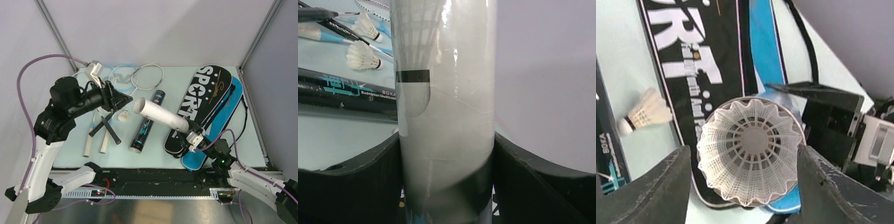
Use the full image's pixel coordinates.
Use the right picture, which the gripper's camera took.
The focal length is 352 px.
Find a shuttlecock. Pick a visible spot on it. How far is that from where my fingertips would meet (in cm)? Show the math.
Where the fingertips would meet: pixel (742, 154), depth ≈ 14.9 cm
Shuttlecock: pixel (750, 150), depth ≈ 20.2 cm
Forward = object depth − fingertip depth = 20.2 − 14.9 = 5.3 cm
Right of the fingertips ≈ 0.4 cm
Down from the fingertips ≈ 0.4 cm
Total distance = √(forward² + right² + down²) = √(5.3² + 0.4² + 0.4²) = 5.3 cm
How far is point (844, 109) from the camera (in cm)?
44.9
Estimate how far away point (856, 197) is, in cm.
9.0
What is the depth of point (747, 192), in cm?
19.4
